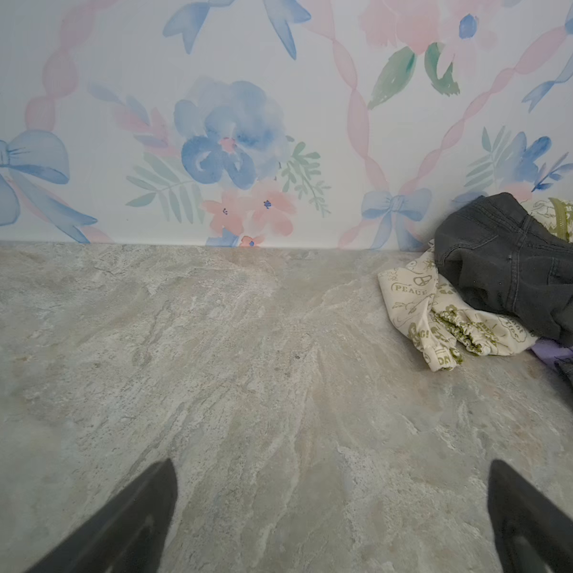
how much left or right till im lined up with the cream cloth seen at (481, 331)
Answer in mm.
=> 214 mm right
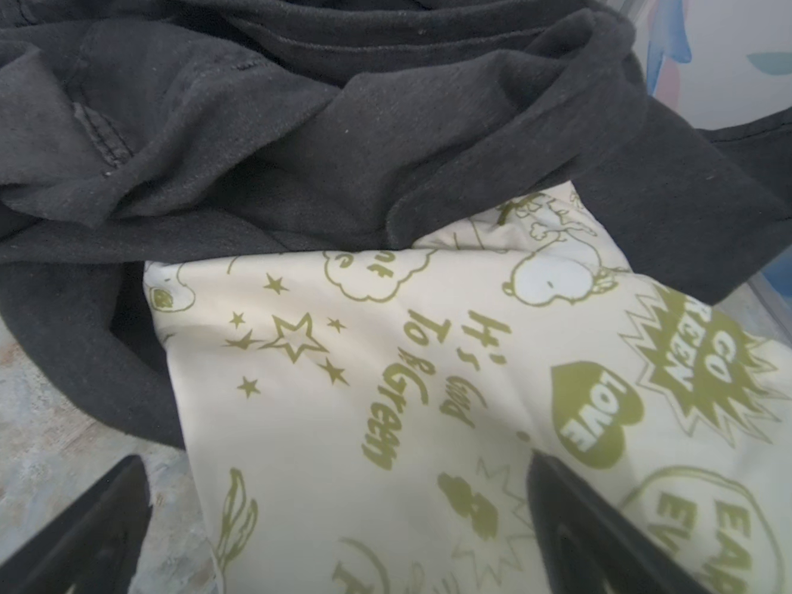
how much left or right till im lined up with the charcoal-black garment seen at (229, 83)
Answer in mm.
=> 32 mm left
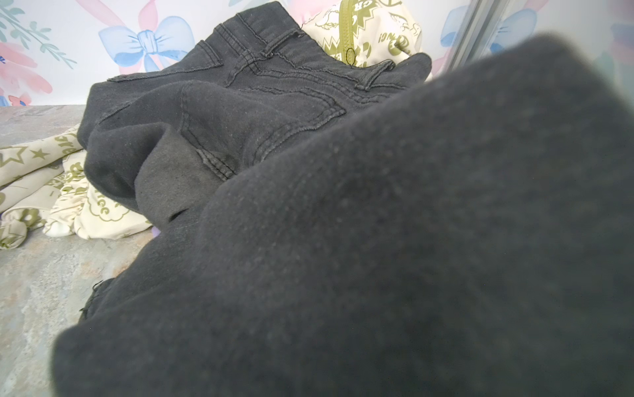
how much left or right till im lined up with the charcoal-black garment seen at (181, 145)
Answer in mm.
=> 80 mm left
